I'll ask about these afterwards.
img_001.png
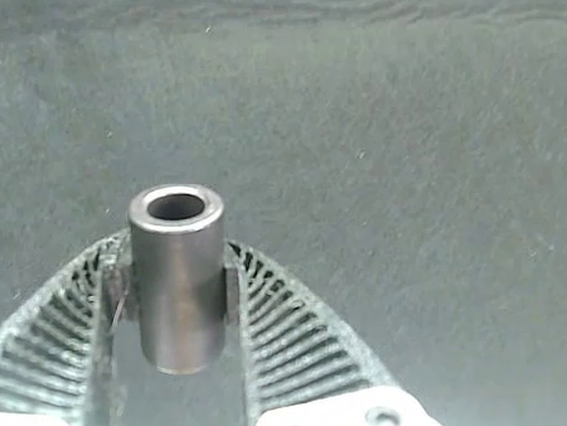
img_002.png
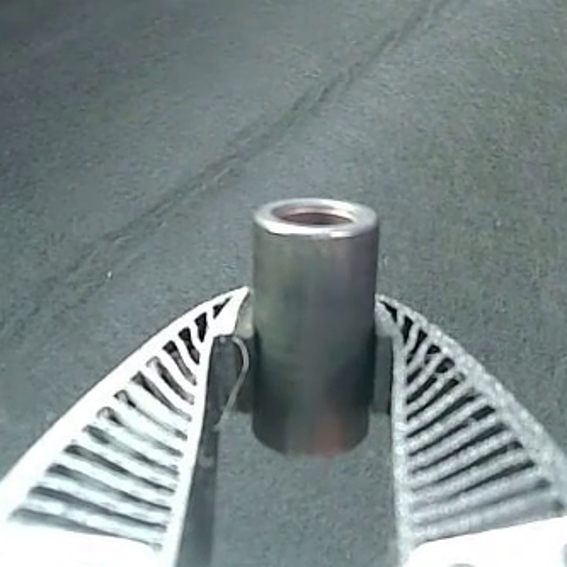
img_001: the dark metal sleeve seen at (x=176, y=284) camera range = 0.113 metres
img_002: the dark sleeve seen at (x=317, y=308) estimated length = 0.041 metres
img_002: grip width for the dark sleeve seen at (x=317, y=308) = 0.020 metres
